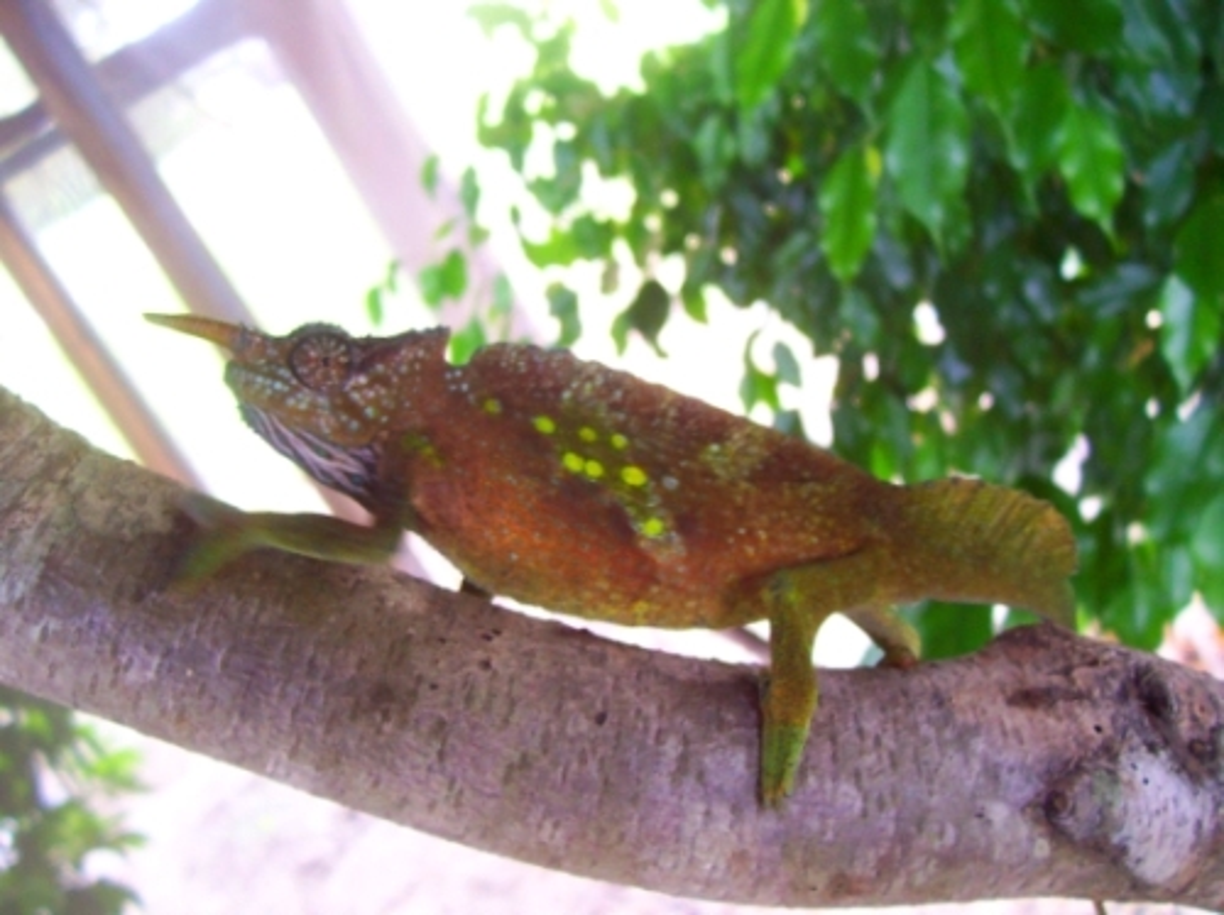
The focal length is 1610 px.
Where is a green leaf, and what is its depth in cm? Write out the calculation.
Position in the image: (929, 148)
Endpoints: (924, 62), (936, 238)
Size in the image = sqrt((936 - 924)^2 + (238 - 62)^2) = 176 px
Physical size ≈ 6.0 cm
Distance from the camera = focal length * physical size / size in the image = 1610 * 6.0 / 176 = 54.9 cm
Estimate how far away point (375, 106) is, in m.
0.664
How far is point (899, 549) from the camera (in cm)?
51.8
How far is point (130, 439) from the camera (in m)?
0.563
